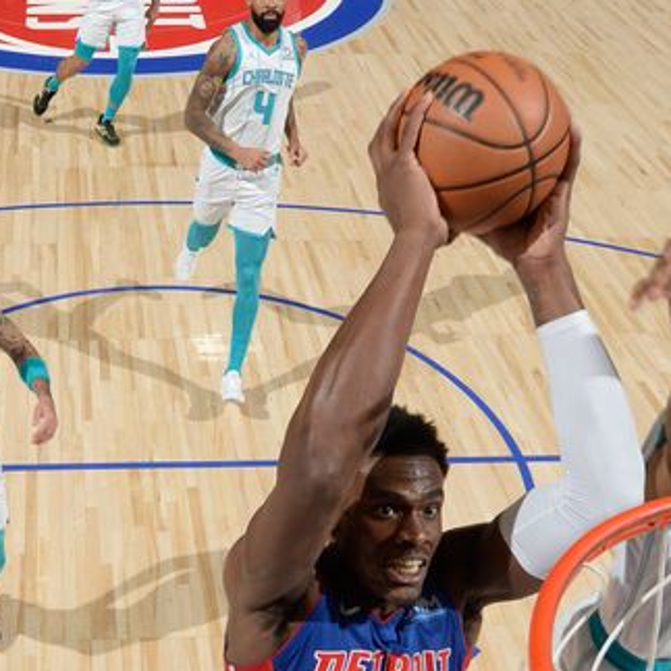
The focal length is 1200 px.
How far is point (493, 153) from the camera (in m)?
1.95
